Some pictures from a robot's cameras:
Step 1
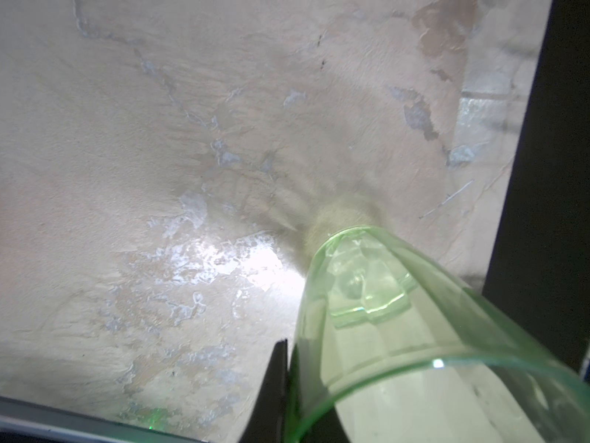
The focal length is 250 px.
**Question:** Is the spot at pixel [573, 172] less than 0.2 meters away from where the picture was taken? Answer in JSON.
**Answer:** {"answer": true}

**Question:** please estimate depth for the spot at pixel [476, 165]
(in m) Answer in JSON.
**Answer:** {"answer_m": 0.155}

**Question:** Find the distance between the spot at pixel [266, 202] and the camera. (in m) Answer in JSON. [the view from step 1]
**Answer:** {"answer_m": 0.149}

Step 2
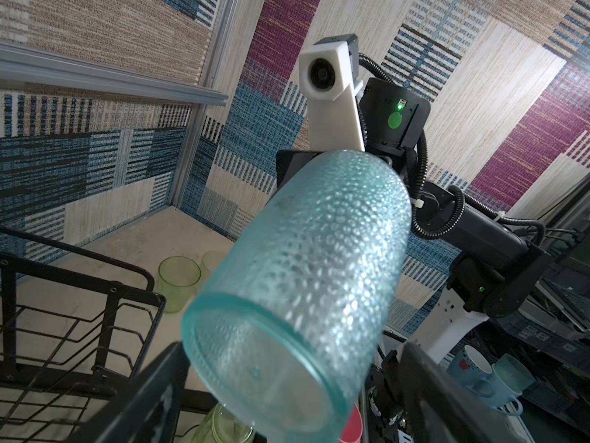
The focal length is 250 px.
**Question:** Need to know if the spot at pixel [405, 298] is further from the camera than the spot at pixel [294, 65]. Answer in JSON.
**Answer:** {"answer": true}

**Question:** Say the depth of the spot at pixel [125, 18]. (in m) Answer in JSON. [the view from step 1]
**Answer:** {"answer_m": 0.119}

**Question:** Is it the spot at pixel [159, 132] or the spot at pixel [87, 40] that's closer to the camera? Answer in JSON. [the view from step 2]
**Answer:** {"answer": "spot at pixel [87, 40]"}

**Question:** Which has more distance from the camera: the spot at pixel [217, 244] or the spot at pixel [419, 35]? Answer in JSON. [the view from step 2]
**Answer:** {"answer": "spot at pixel [217, 244]"}

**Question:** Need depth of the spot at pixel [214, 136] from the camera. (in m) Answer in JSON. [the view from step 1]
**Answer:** {"answer_m": 0.136}

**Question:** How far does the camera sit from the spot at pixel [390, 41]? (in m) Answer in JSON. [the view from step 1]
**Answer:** {"answer_m": 0.132}

